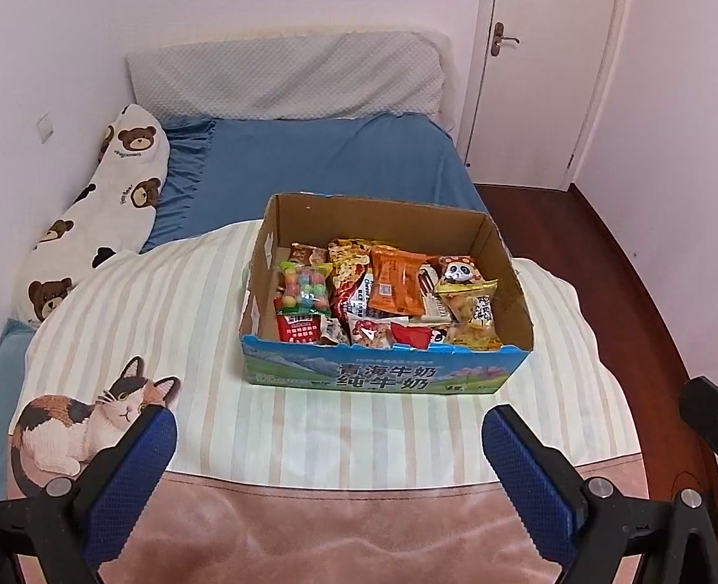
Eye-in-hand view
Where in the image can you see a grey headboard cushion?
<289, 76>
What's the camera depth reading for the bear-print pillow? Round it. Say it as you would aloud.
one hundred seven centimetres
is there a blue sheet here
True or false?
true
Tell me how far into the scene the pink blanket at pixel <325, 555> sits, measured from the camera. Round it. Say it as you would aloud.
thirty-five centimetres
